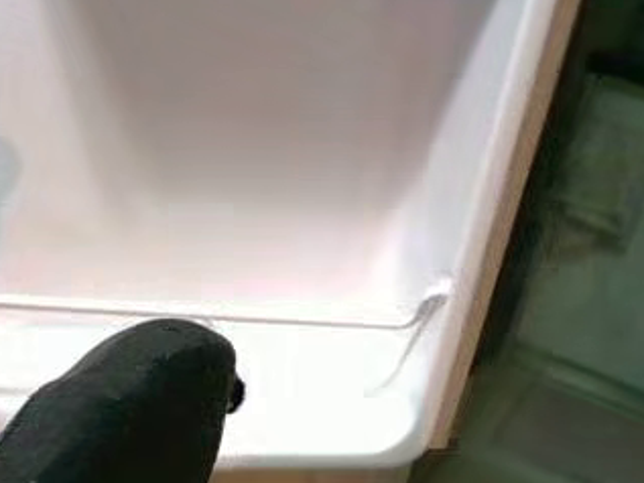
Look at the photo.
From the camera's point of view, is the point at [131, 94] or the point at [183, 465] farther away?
point at [131, 94]

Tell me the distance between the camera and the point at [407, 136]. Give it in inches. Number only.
13.3

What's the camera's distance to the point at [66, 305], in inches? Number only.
12.8

